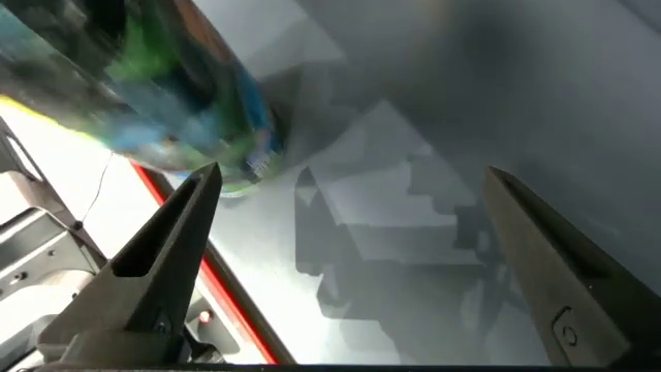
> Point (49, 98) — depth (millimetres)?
74 millimetres.
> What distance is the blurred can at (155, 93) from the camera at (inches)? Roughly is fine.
Roughly 4 inches.
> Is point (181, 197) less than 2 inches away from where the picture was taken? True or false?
false
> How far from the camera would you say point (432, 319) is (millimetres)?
Point (432, 319) sits about 196 millimetres away.
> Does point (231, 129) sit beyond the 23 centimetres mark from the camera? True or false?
false
